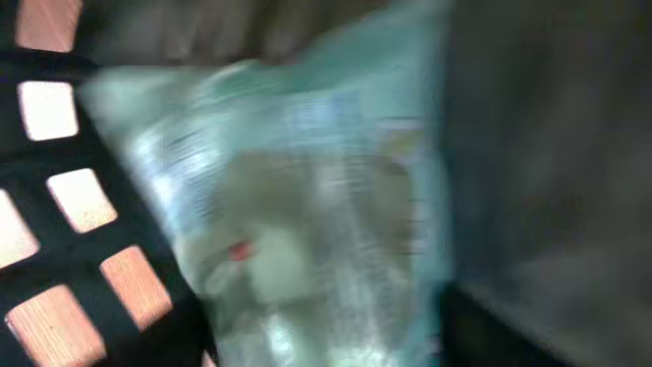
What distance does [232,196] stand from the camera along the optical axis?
0.10m

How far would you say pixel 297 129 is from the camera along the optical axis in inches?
3.94

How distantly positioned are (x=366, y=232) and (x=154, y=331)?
5.7cm

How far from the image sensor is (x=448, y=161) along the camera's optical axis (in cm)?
10.6

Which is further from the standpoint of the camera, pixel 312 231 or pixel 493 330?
pixel 312 231

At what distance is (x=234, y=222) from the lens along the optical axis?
0.10m

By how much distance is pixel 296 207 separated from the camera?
0.10 m

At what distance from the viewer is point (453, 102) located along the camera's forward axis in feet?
0.34

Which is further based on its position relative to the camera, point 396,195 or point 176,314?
point 396,195

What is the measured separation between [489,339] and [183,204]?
0.09 m

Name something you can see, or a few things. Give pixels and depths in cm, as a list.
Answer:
- pale teal bag (305, 204): 9.8 cm

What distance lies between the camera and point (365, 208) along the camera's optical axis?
0.10 meters

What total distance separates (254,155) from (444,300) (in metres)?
0.07

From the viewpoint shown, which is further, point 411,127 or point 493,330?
point 411,127

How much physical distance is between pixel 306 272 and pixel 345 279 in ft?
0.04

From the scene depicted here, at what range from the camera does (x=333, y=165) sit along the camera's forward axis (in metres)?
0.10

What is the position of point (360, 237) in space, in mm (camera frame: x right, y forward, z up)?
(9, 96, -15)

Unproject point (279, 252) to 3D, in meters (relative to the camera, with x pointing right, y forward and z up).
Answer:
(-0.014, 0.095, -0.019)
